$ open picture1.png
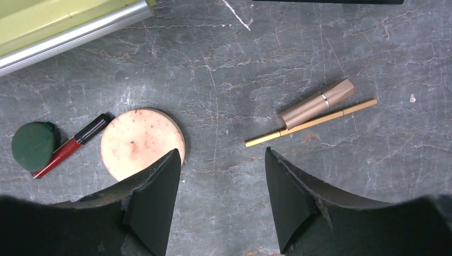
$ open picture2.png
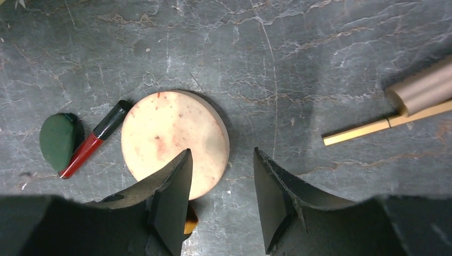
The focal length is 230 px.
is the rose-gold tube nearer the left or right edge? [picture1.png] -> right
